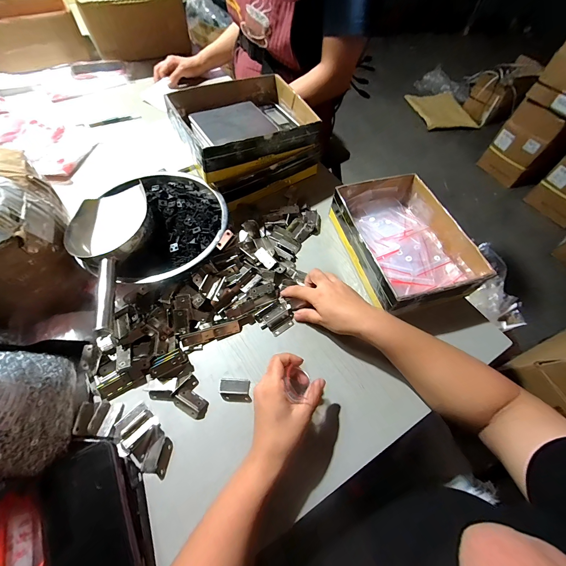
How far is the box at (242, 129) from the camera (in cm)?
54.7
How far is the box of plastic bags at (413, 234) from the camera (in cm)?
49.8
